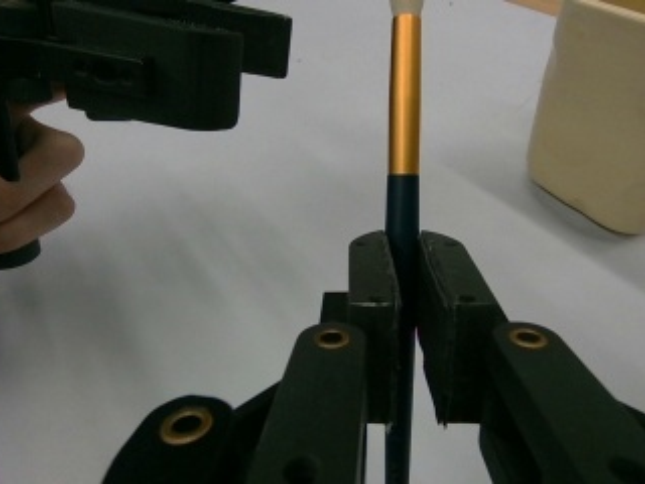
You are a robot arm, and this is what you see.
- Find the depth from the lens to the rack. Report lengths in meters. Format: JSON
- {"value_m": null}
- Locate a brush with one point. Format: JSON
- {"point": [404, 122]}
